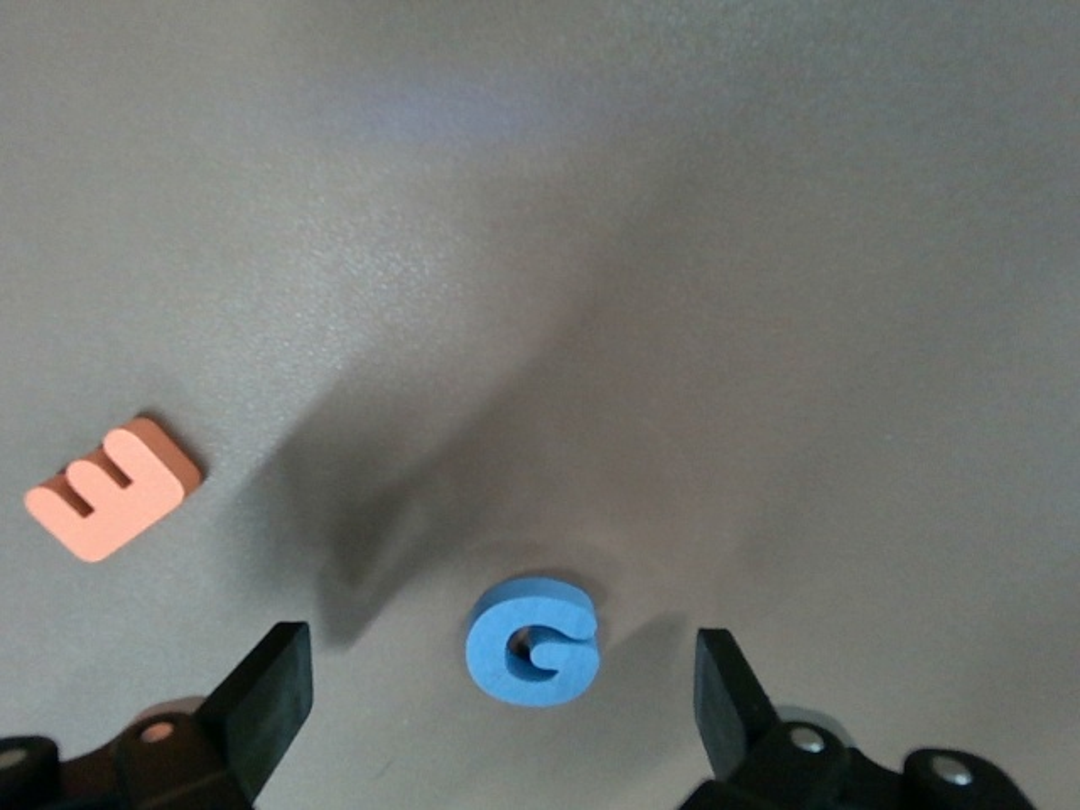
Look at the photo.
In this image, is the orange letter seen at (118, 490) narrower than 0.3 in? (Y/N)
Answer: N
